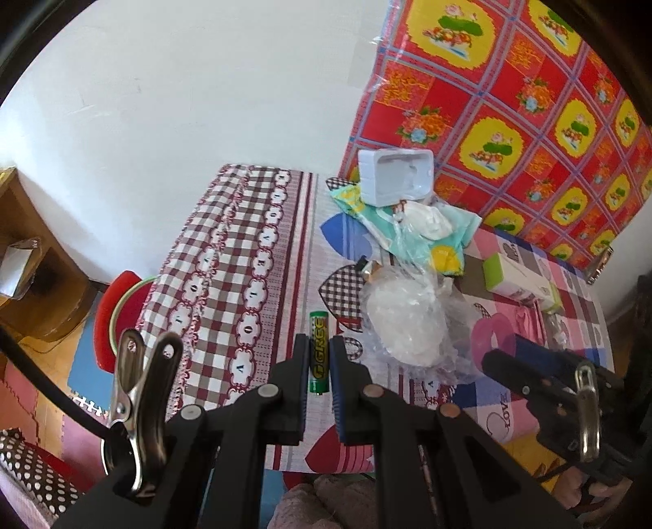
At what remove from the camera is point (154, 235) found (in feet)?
1.767

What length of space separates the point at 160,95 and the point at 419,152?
0.395 meters

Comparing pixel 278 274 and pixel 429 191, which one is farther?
pixel 429 191

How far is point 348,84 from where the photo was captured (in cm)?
25.0

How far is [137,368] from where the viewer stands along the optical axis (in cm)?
5.3

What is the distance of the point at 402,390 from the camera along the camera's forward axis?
0.228 metres

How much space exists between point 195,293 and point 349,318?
6.55 inches

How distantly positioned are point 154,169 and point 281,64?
305 millimetres

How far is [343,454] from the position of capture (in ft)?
0.602

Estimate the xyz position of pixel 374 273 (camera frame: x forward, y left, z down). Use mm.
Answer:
(272, -65, -6)

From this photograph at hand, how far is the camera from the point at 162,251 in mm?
598

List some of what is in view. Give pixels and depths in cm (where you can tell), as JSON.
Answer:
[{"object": "red stool", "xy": [106, 318], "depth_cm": 44.8}, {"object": "wooden shelf", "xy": [64, 298]}, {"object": "red floral sheet", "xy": [530, 102]}, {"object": "green GREE battery", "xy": [318, 354], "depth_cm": 11.4}, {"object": "teal wrapper", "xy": [424, 236], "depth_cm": 31.1}, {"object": "table", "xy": [228, 261], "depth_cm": 27.1}]

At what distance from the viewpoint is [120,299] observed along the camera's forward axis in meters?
0.491

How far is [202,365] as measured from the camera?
8.15 inches

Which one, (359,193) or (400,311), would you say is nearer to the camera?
(400,311)

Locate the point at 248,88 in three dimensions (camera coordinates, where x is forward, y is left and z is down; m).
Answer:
(0.259, 0.092, -0.258)

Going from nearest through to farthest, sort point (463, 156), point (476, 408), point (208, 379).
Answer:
1. point (208, 379)
2. point (476, 408)
3. point (463, 156)

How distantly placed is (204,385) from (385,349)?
176 mm
